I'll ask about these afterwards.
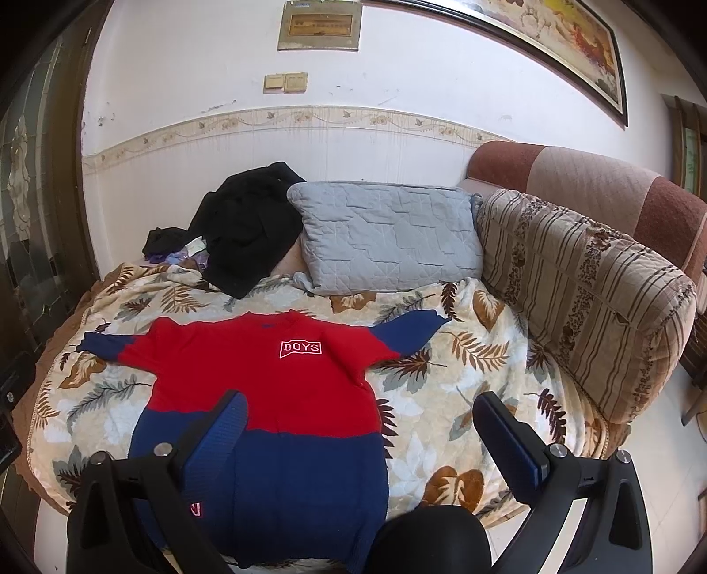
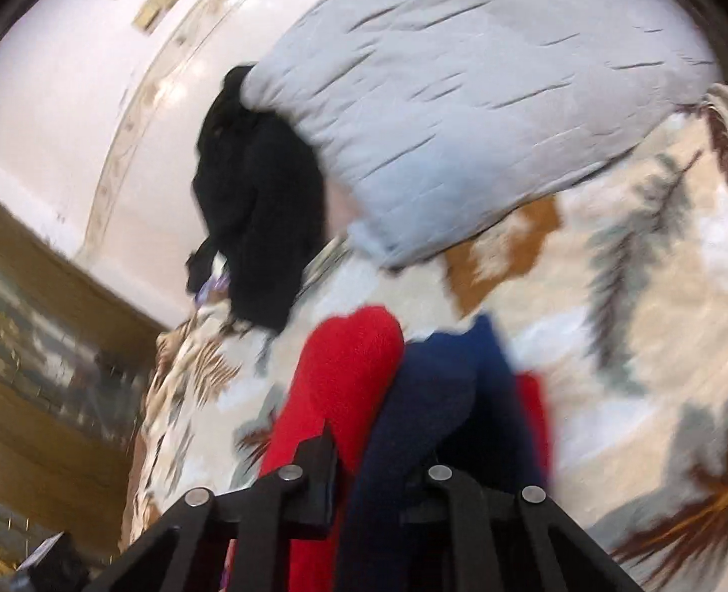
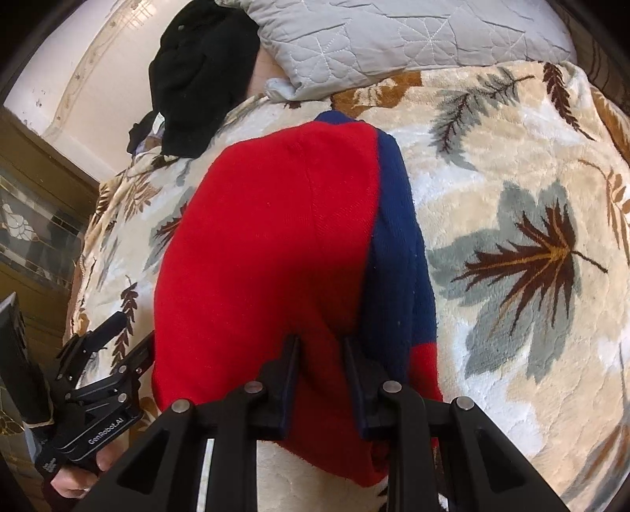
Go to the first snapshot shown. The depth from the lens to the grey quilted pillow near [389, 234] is 75.7 cm.
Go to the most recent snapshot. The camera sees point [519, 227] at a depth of 12.7 cm.
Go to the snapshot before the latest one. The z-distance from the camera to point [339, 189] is 42.7 cm.
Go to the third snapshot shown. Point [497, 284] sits 12.4 cm from the camera.
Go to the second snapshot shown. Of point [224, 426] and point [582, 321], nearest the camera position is point [582, 321].
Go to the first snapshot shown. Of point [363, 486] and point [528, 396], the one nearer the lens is point [363, 486].
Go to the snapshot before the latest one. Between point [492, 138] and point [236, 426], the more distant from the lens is point [236, 426].
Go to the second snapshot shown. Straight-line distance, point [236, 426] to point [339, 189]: 35.6 cm.
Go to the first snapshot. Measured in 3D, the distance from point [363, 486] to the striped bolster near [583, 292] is 57.6 cm.
